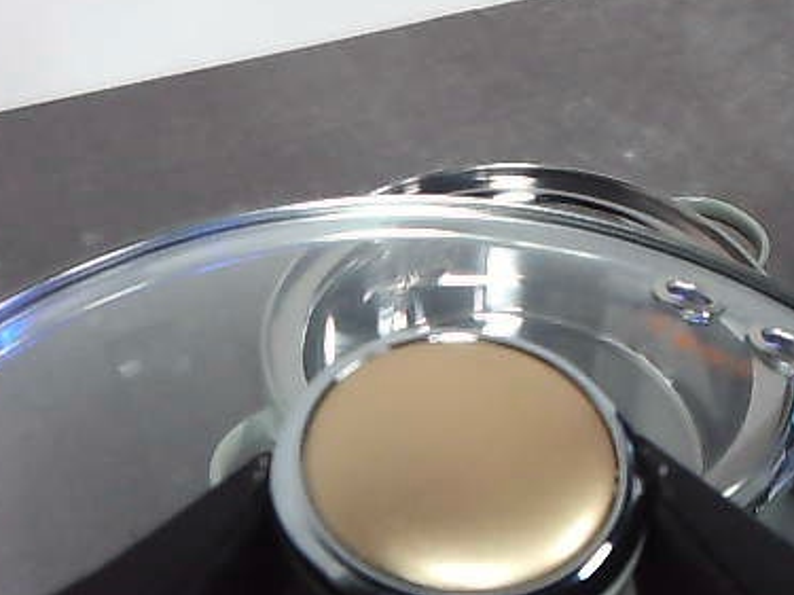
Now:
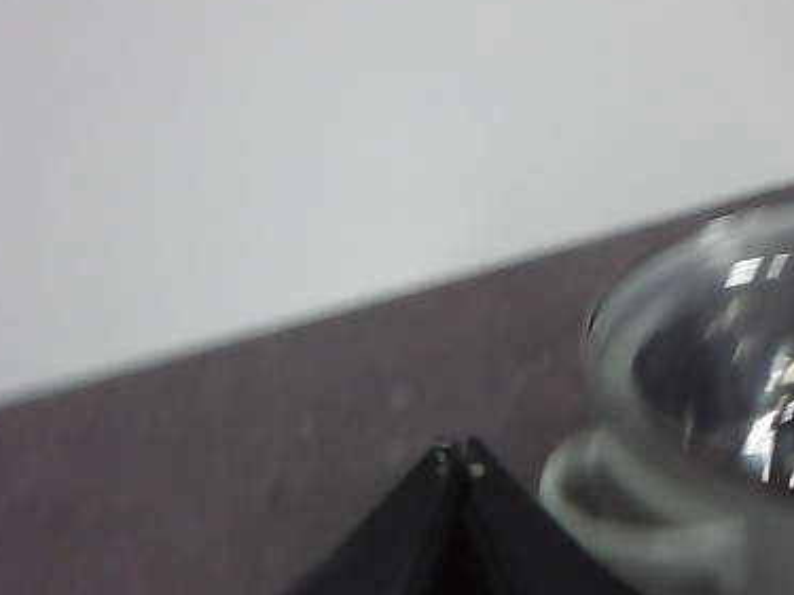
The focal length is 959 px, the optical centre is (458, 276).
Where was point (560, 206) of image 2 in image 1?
[265, 29]
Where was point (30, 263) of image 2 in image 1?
out of view
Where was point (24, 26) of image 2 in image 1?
out of view
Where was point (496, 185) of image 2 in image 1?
[199, 5]
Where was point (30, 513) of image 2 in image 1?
out of view
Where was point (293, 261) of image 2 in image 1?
out of view
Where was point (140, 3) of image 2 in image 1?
out of view
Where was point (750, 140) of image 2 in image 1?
out of view
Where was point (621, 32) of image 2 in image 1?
out of view
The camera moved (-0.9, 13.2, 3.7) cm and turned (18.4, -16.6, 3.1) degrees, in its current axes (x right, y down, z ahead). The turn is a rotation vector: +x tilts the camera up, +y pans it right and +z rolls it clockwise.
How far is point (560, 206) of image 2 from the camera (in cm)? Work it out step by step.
Match in image 1: (265, 29)
Lens distortion: small
Without the rotation = (265, 29) rotated by (-18.4, 16.6, -3.1) degrees = (545, 349)
Disparity in y = 349 − 206 = 143 px
Pixels from centre = 349 − 276 = 73 px
Depth = (focal length × move down − pixels from centre × move ahead) ÷ disparity = (959 × 13.2 − 73 × 3.7) ÷ 143 = (12658.8 − 270.1) ÷ 143 = 12388.7 ÷ 143 = 86.6 cm
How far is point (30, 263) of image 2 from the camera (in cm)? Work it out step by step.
Match in image 1: out of view, so can't triangulate
Estimated depth ≈ 75.2 cm
